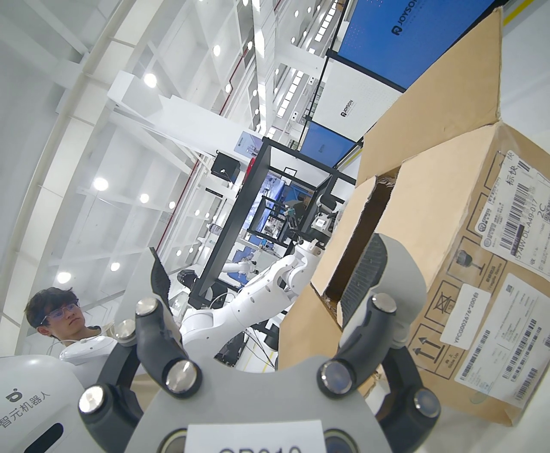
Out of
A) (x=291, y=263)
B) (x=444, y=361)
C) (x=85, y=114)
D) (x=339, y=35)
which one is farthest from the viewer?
(x=85, y=114)

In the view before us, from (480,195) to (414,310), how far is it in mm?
154

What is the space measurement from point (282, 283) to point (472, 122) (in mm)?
462

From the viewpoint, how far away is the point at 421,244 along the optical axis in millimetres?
187

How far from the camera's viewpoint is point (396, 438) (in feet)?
0.204

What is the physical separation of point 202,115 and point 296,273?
415.2 centimetres

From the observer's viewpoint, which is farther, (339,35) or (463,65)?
(339,35)

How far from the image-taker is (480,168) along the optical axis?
155mm

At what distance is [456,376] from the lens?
0.161 m

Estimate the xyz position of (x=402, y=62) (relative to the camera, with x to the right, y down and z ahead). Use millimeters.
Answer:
(1374, -1722, 1878)

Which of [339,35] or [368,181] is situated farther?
[339,35]

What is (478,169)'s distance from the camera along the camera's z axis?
0.156 metres

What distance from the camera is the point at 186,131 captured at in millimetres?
3822

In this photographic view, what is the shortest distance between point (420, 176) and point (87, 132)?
13.457 feet

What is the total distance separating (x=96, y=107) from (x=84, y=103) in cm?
18.5

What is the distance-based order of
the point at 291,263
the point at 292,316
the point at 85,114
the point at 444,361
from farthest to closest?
the point at 85,114
the point at 291,263
the point at 292,316
the point at 444,361

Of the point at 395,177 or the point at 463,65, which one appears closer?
the point at 463,65

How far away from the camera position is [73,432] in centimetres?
29.8

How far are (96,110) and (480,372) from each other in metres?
4.271

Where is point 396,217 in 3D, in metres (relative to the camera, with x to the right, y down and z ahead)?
(0.156, -0.017, 0.242)

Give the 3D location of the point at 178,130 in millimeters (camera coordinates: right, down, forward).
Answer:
(-1660, -1922, 3828)

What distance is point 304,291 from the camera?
0.442 metres

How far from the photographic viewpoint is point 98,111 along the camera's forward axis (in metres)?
2.879
